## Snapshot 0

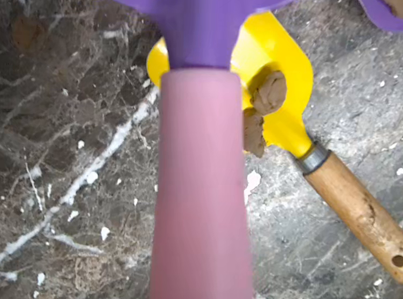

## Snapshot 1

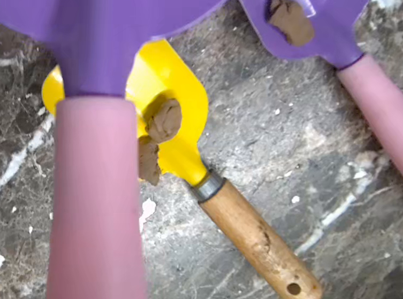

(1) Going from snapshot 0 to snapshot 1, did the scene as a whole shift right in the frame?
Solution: no
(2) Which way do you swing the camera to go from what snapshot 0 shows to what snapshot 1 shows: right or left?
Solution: right
